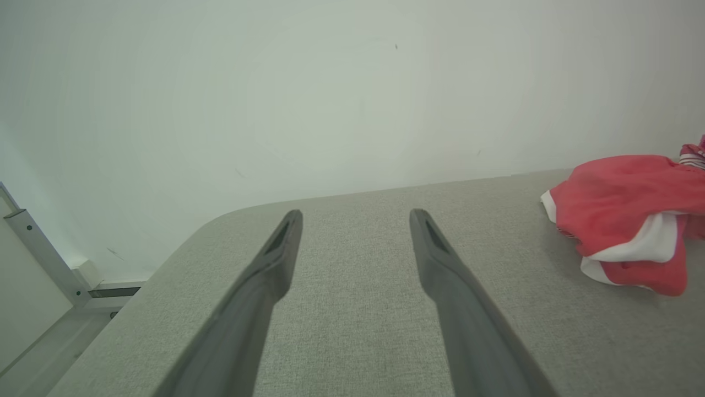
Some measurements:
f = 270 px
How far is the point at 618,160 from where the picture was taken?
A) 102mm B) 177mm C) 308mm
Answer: C) 308mm
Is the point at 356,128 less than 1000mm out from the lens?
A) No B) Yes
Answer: B) Yes
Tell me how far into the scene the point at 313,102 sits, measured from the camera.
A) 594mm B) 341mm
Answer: A) 594mm
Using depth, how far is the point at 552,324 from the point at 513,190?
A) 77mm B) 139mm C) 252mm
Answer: C) 252mm
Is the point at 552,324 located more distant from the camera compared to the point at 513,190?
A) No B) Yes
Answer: A) No
